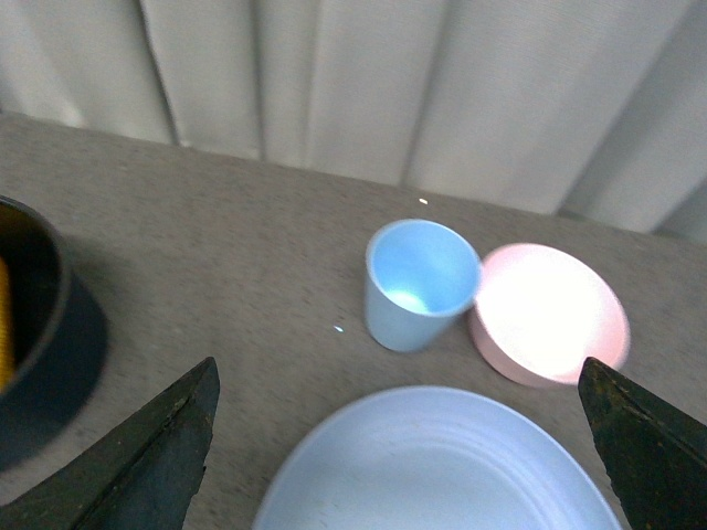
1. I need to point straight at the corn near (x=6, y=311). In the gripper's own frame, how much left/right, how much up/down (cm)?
24.4 cm left and 10.2 cm down
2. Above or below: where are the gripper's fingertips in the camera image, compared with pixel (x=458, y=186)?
below
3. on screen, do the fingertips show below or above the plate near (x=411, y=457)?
above
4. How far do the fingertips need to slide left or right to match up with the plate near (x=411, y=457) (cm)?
3.0 cm right
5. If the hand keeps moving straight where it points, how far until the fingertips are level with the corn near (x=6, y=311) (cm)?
16.5 cm
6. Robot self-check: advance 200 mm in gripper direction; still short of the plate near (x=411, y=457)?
no
